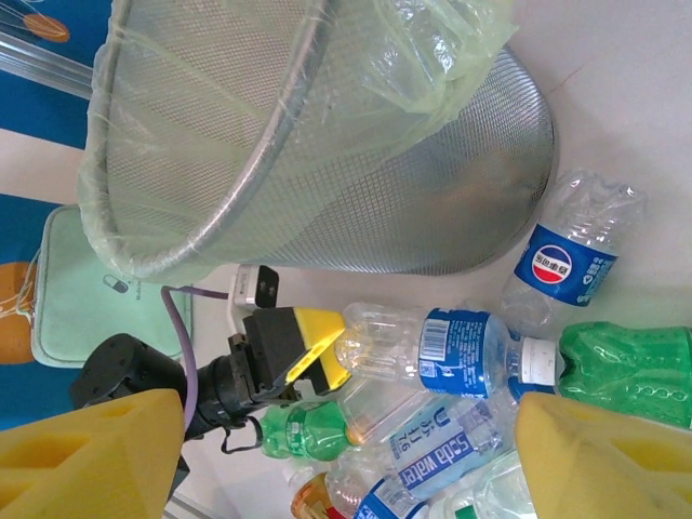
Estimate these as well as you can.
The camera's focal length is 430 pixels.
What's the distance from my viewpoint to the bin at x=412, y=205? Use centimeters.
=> ~23.9cm
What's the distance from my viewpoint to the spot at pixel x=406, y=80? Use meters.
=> ~0.167m
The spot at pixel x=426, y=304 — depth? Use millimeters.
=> ~426mm
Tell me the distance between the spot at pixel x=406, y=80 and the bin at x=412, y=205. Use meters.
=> ~0.084m
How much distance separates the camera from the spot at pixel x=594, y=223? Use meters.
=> ~0.281m
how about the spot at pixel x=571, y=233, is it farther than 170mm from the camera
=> yes
